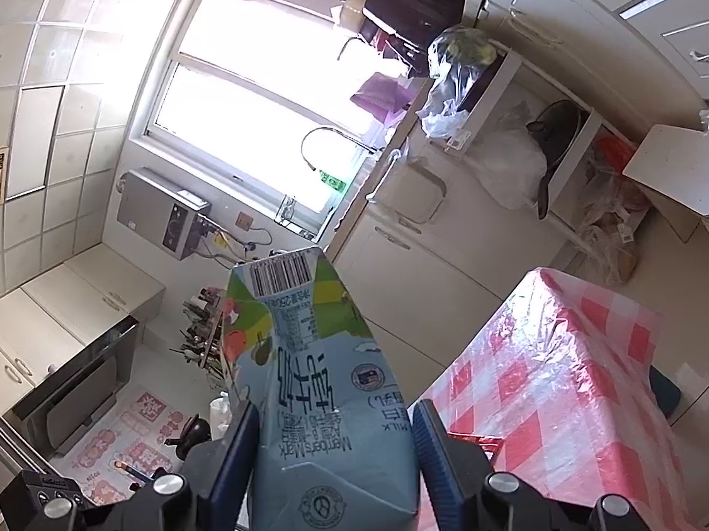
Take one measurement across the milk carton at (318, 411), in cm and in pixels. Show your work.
Physical size ≈ 4.2 cm
Endpoints: (261, 419), (403, 400)
Apparent size = √((403 - 261)² + (419 - 400)²) = 143 px
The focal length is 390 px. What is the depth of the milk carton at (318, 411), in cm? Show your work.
Distance = focal length × physical size / apparent size = 390 × 4.2 / 143 = 11.5 cm
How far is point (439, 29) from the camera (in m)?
0.947
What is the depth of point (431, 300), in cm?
139.2
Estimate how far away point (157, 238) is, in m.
2.004
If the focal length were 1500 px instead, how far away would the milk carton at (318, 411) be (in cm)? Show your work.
Distance = focal length × physical size / apparent size = 1500 × 4.2 / 143 = 44.1 cm
